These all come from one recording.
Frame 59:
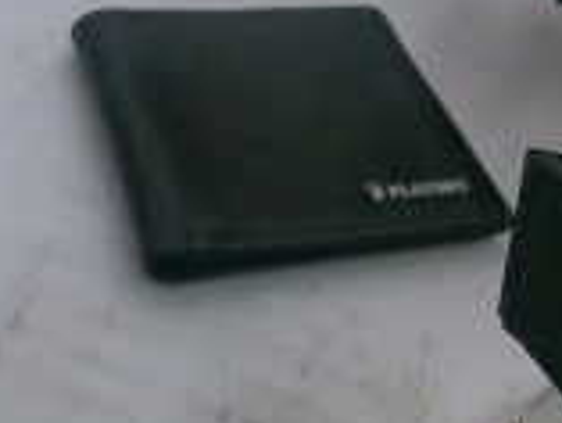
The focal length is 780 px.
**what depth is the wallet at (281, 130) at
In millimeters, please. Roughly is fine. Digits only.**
233

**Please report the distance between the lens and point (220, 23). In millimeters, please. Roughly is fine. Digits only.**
256

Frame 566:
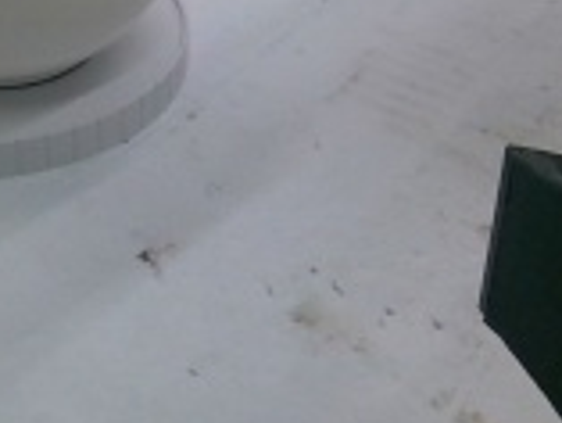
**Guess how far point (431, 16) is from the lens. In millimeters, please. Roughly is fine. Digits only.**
383

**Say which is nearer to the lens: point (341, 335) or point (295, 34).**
point (341, 335)

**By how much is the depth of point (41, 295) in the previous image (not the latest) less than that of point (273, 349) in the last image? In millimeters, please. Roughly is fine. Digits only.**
32

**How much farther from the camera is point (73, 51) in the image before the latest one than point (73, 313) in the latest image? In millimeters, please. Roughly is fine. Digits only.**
35

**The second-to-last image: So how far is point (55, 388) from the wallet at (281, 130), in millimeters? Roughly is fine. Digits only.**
101

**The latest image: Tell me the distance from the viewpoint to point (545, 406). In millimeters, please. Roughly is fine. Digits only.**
225

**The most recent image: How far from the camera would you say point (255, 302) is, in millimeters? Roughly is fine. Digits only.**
234

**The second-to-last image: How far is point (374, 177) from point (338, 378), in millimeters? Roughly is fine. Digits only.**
61

